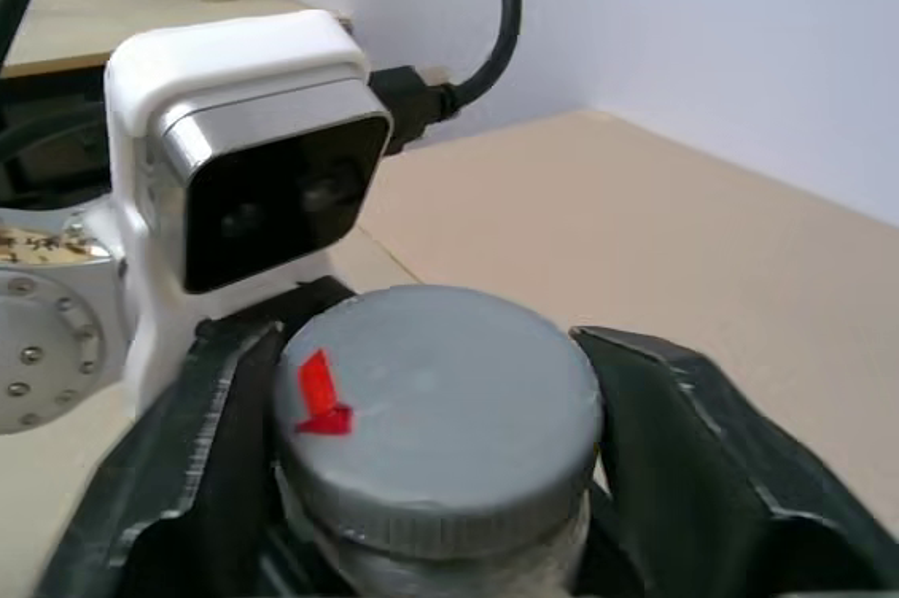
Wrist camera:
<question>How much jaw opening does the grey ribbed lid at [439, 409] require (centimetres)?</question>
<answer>The grey ribbed lid at [439, 409] measures 4.2 centimetres across.</answer>
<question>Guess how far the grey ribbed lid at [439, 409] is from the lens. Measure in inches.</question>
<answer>The grey ribbed lid at [439, 409] lies at roughly 3.3 inches from the camera.</answer>
